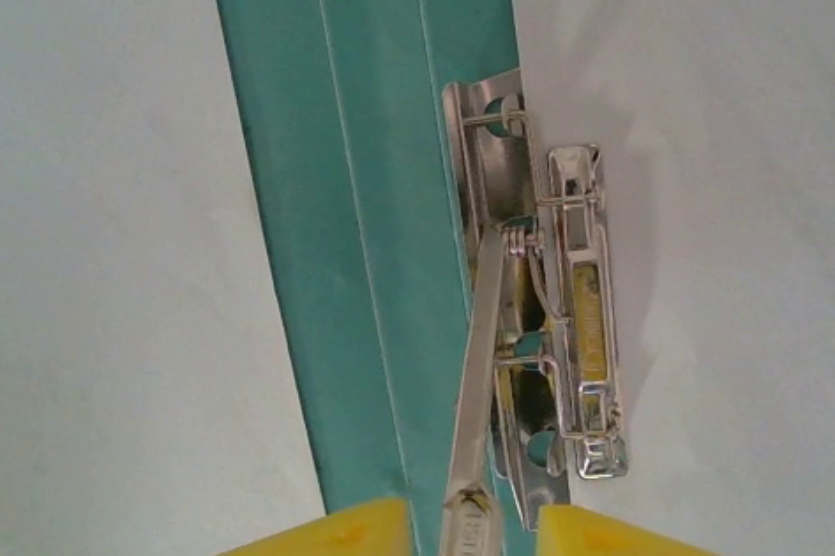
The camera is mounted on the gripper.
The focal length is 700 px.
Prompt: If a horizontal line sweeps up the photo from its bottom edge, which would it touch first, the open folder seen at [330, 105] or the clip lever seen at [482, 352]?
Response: the clip lever

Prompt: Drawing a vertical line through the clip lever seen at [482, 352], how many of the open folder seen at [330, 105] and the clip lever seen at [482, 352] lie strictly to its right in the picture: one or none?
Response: none

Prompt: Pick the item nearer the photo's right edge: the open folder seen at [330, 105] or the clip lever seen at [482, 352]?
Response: the clip lever

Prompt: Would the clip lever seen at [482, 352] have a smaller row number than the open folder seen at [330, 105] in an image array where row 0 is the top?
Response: no

